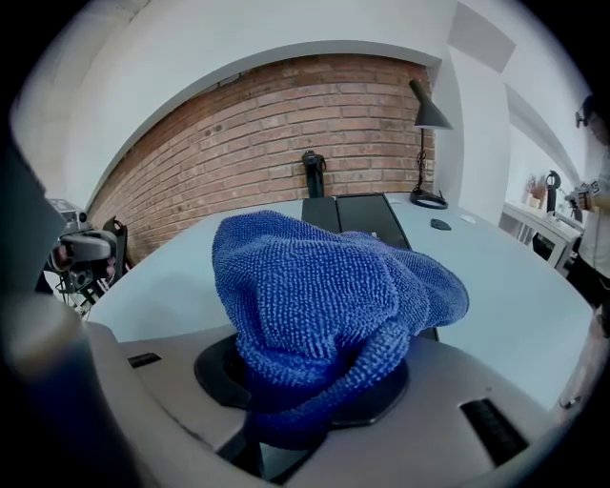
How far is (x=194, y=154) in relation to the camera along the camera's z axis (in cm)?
60.8

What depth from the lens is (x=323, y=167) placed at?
56.5cm

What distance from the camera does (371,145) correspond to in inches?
21.19

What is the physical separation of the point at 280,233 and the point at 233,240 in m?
0.029

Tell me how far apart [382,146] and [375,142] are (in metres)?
0.040

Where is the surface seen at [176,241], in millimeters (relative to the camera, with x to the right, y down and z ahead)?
(-507, -3, 460)

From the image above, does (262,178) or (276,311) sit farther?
(262,178)

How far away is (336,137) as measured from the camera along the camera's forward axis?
542 mm

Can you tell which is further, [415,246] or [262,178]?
[262,178]

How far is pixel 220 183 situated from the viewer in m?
0.682

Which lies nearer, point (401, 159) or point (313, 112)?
point (313, 112)

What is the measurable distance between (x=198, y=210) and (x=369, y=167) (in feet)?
3.241

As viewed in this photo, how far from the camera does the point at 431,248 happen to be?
0.756 feet

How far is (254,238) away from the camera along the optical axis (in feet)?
0.269

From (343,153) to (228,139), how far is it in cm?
56.2

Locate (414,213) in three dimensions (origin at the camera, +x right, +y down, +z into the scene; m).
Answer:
(0.340, -0.088, 0.379)

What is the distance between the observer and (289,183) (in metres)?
0.661

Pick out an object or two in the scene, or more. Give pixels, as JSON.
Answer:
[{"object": "bunched blue cloth", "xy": [324, 306]}]
